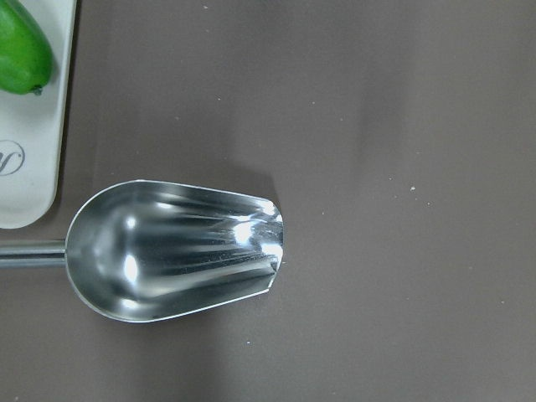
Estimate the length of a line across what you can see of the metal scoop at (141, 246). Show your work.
Real size ≈ 9.8 cm
Opposite edges: (141, 180), (141, 322)
Apparent size = 322 − 180 = 142 px
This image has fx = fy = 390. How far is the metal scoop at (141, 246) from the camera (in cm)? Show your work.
Depth = focal length × real size / apparent size = 390 × 9.8 / 142 = 26.9 cm
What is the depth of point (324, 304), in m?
0.310
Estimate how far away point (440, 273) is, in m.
0.309
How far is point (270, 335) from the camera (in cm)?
31.3
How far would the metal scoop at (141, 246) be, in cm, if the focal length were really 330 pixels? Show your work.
Depth = focal length × real size / apparent size = 330 × 9.8 / 142 = 22.8 cm
